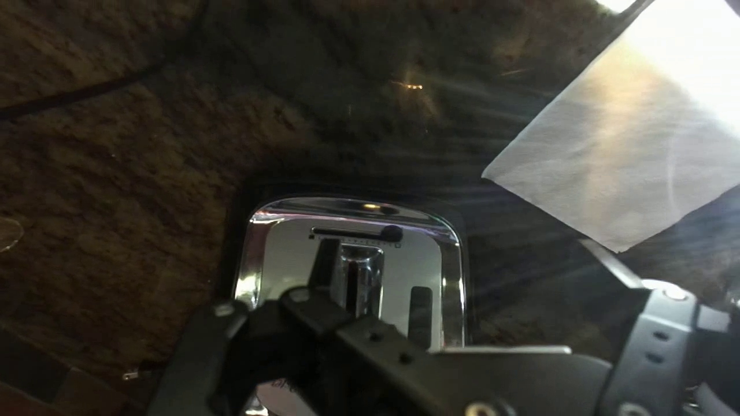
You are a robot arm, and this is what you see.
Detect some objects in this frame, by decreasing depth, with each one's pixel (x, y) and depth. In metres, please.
- white paper napkin: [647, 136], 0.267 m
- silver toaster: [403, 266], 0.251 m

